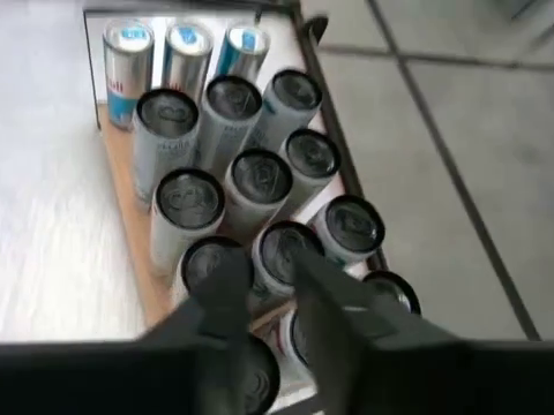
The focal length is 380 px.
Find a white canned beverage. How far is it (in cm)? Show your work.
Position in the image: (186, 214)
Opposite edges: (153, 199), (197, 238)
Size in the image = √((197 − 153)² + (238 − 199)²) = 59 px
Physical size ≈ 4.4 cm
Distance from the camera = focal length × physical size / size in the image = 380 × 4.4 / 59 = 28.3 cm
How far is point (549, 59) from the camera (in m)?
2.532
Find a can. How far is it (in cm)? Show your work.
Position in the image: (189, 40)
Opposite edges: (164, 56), (208, 64)
Size in the image = √((208 − 164)² + (64 − 56)²) = 45 px
Physical size ≈ 4.8 cm
Distance from the camera = focal length × physical size / size in the image = 380 × 4.8 / 45 = 40.5 cm
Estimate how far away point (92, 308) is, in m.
0.420
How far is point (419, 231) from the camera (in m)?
1.555
